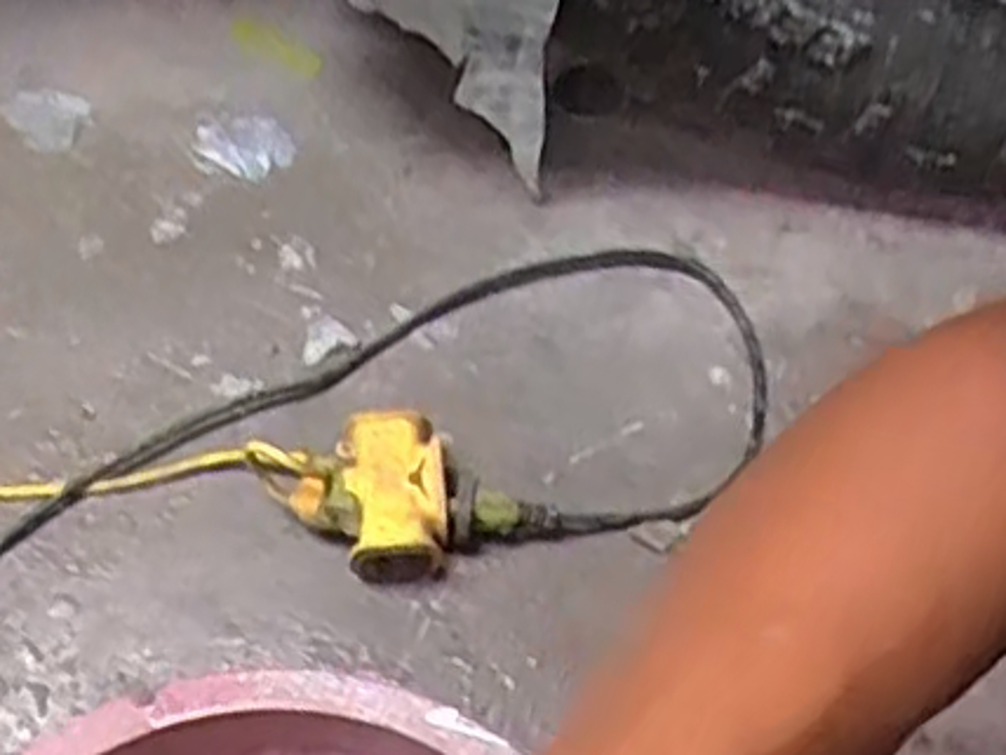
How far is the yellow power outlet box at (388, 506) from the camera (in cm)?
74.8
